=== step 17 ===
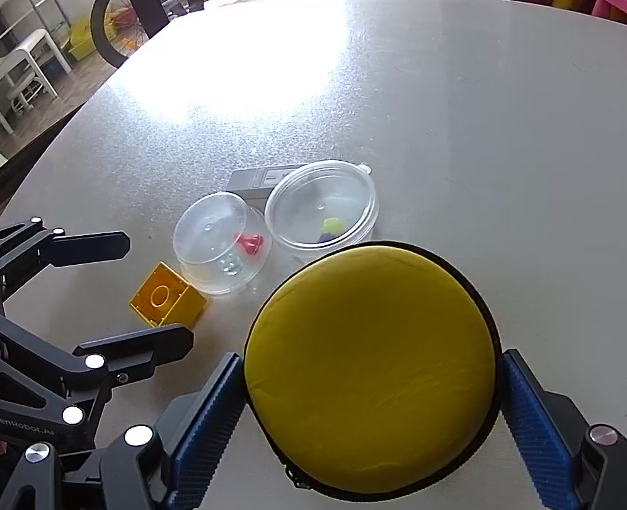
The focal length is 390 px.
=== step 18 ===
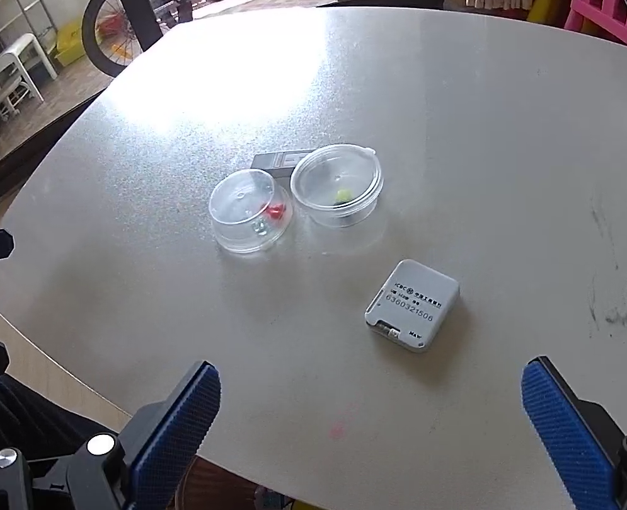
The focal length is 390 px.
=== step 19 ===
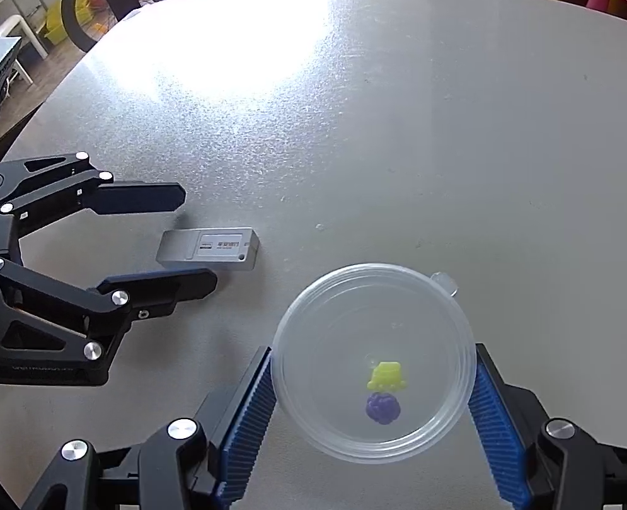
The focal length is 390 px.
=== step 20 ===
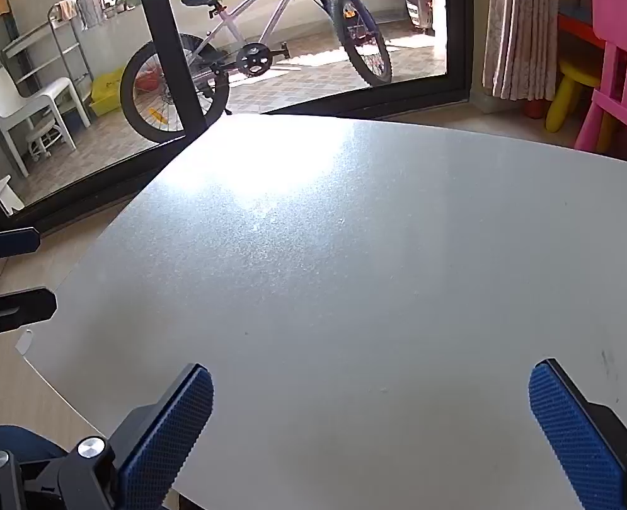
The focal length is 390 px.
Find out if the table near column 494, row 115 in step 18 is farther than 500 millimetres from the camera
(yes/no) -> no
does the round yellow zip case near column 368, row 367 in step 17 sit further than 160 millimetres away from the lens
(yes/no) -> no
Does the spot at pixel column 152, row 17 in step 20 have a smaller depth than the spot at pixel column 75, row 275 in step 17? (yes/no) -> no
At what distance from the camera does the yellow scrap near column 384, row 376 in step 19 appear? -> 114 millimetres
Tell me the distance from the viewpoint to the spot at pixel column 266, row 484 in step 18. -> 175 millimetres
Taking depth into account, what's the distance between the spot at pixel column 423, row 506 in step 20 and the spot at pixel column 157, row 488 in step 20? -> 204 millimetres
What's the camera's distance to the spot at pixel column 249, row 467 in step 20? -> 255 millimetres
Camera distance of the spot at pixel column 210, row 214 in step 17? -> 219 millimetres
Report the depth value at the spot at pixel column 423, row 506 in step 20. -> 210 millimetres
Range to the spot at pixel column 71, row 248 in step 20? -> 1316 millimetres
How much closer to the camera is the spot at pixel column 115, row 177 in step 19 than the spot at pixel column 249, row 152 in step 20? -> 312 millimetres
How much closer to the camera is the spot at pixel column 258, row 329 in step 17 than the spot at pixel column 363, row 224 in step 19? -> 75 millimetres
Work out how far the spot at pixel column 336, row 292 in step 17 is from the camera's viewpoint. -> 110 millimetres
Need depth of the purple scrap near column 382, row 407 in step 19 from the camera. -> 110 millimetres
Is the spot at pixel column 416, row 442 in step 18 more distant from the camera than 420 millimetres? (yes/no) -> no
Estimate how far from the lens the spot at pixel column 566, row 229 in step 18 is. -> 213 millimetres
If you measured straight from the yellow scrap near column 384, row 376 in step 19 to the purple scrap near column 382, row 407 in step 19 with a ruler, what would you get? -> 10 millimetres
